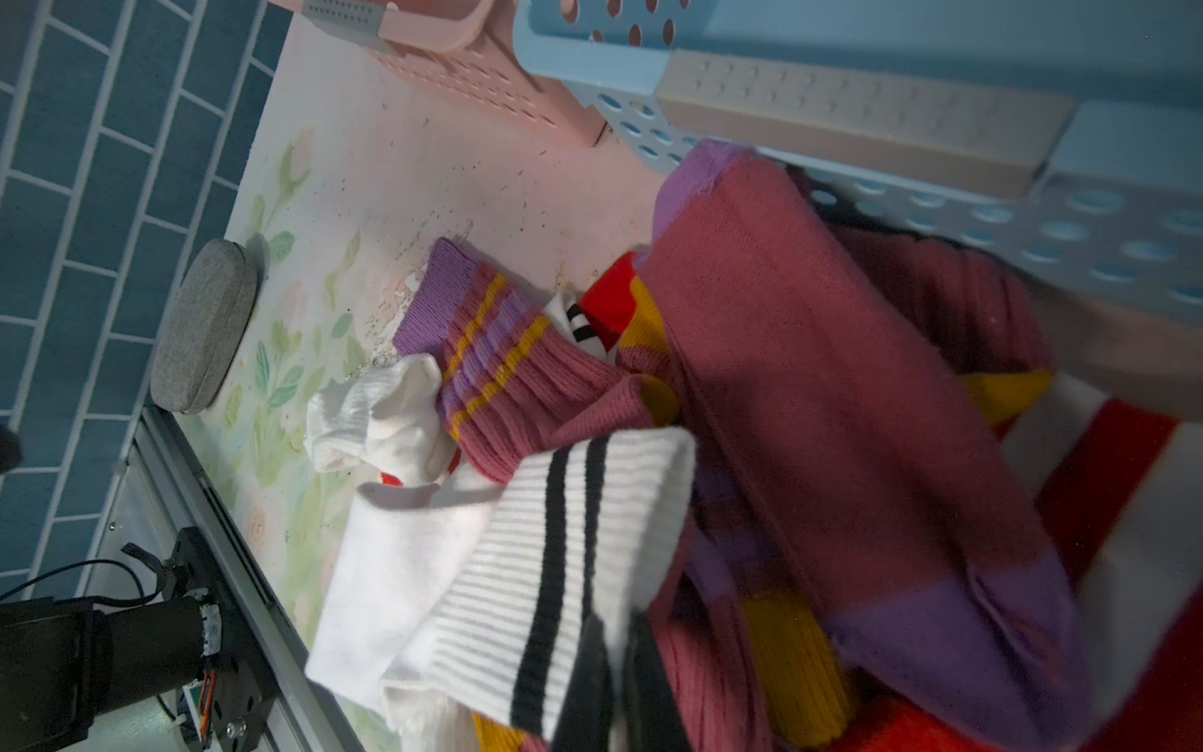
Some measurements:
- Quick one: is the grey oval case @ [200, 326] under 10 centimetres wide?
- Yes.
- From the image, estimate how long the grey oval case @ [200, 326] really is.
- 16.5 centimetres.
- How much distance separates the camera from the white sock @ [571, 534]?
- 11.2 centimetres.
